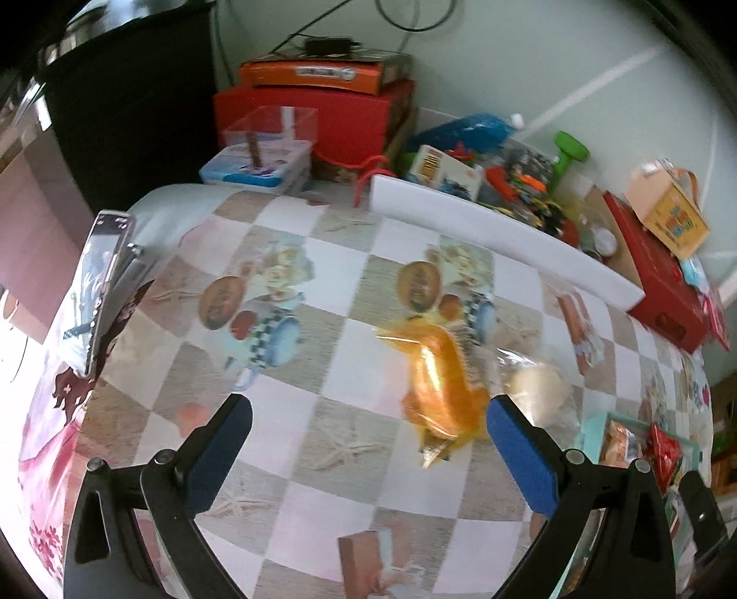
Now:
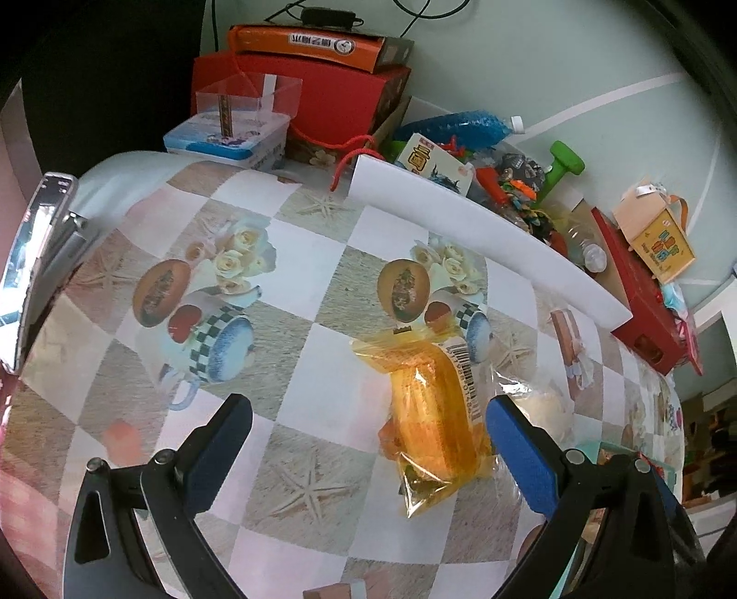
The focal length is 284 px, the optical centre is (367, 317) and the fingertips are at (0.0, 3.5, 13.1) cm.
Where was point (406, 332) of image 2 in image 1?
[418, 320]
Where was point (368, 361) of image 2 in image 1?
[390, 344]
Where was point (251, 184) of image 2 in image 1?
[285, 209]
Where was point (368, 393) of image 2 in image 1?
[391, 369]
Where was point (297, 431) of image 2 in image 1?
[337, 402]
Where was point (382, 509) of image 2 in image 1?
[404, 464]
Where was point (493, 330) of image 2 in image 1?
[499, 315]
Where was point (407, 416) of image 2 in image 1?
[420, 385]
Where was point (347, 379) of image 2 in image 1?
[375, 360]
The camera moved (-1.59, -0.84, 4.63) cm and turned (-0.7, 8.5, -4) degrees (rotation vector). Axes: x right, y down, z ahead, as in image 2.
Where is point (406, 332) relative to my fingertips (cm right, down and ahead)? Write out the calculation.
Match in image 1: (418, 320)
Lens distortion: small
With the camera's turn undone = (418, 320) rotated by (0.7, -8.5, 4) degrees = (375, 319)
Parallax in x = 375 - 406 = -31 px
Pixels from centre = 375 - 367 = 8 px
Depth = (focal length * move right - pixels from centre * move ahead) / parallax = (284 * (-1.59) - 8 * 4.63) / (-31) = (-451.56 - 37.04) / (-31) = -488.6 / (-31) = 15.8 cm
Right of the camera = (x - centre x) * depth / focal length = (406 - 367) * 15.8 / 284 = 2.2 cm
Down from the camera = (y - centre y) * depth / focal length = (332 - 317) * 15.8 / 284 = 0.8 cm
From the fingertips = (right, down, depth) - fingertips = (2.2, 0.8, 15.8) - (0.0, 3.5, 13.1) = (2.2, -2.7, 2.7) cm
Would closing now pinch that exact spot? no
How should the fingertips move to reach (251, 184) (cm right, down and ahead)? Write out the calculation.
Match in image 1: (285, 209)
Lens distortion: too large to triangulate
Estimated depth ~ 21.3 cm
Right of the camera ~ -10.1 cm
Down from the camera ~ -11.5 cm
From the fingertips = (right, down, depth) - fingertips = (-10.1, -11.5, 21.3) - (0.0, 3.5, 13.1) = (-10.1, -15.0, 8.2) cm
Would closing now pinch that exact spot? no
